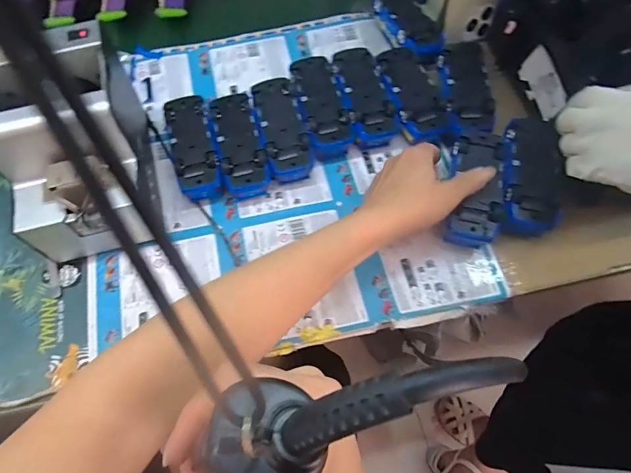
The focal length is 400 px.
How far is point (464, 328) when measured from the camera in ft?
3.570

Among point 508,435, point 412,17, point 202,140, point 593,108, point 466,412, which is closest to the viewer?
point 593,108

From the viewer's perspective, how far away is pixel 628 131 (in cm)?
37.5

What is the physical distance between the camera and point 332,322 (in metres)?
0.408

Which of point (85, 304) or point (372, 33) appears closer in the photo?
point (85, 304)

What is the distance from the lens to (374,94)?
49.4 cm

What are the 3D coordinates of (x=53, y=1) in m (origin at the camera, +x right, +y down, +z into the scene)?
(-0.393, -0.351, 0.576)

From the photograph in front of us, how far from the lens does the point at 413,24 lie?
1.775ft

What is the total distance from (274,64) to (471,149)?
0.287 m

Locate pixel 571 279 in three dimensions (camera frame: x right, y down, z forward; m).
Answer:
(0.269, 0.047, 0.454)

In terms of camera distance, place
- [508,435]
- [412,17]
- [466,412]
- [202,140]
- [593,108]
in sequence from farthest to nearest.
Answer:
[466,412] → [508,435] → [412,17] → [202,140] → [593,108]

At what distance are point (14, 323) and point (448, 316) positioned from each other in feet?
1.484

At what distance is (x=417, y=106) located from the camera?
488mm

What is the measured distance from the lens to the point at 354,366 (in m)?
1.101

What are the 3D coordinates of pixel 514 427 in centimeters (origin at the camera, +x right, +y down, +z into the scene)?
(36.1, 35.2, 75.8)

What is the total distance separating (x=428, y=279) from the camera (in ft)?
1.425

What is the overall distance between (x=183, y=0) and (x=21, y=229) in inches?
17.00

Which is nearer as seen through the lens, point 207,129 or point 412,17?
point 207,129

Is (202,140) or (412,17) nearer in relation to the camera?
(202,140)

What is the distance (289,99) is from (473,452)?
0.809 m

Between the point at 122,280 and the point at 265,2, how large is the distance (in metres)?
0.770

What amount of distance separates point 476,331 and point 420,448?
1.158ft

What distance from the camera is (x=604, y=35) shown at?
1.352ft
